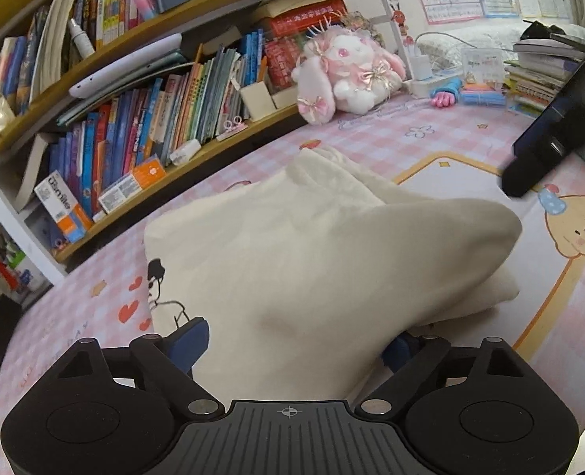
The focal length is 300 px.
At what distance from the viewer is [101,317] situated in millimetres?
318

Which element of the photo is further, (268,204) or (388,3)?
(388,3)

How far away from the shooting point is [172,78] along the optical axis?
516 millimetres

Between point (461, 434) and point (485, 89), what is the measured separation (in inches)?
21.78

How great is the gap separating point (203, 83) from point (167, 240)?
0.383 m

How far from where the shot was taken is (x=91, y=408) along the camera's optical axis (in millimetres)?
48

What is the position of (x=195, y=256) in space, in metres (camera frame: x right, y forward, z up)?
(-0.098, 0.289, -0.019)

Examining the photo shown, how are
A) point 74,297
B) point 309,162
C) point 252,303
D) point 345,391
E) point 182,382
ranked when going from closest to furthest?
point 182,382
point 345,391
point 252,303
point 309,162
point 74,297

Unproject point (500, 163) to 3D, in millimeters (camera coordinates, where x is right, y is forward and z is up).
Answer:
(228, 258, 83)

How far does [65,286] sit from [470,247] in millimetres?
625

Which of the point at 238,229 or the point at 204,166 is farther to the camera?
the point at 204,166

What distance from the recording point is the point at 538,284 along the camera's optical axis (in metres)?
0.149

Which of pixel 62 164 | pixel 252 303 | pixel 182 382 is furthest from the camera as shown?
pixel 62 164

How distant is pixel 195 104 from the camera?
0.550 m

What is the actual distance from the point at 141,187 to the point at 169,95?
20.3 cm

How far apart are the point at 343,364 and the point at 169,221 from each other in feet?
0.958

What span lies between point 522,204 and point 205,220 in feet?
1.112

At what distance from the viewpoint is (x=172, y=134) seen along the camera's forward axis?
1.834ft

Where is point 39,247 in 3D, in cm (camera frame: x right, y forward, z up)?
(-52.0, 44.0, -1.5)

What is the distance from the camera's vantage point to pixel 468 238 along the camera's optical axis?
13.4 centimetres

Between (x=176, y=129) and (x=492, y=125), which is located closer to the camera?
(x=492, y=125)

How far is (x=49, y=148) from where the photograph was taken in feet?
1.466

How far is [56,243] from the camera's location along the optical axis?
0.495 meters
